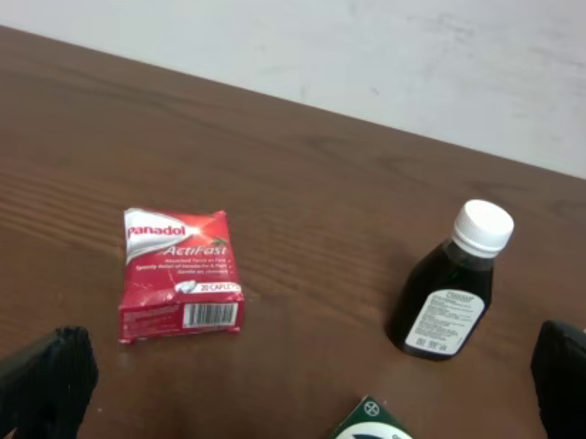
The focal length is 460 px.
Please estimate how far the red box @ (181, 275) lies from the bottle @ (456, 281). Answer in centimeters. 16.2 centimeters.
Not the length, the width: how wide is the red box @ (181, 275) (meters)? 0.066 meters.
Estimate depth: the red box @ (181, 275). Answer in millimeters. 273 millimeters.
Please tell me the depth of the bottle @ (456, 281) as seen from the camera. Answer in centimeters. 27.0 centimeters.
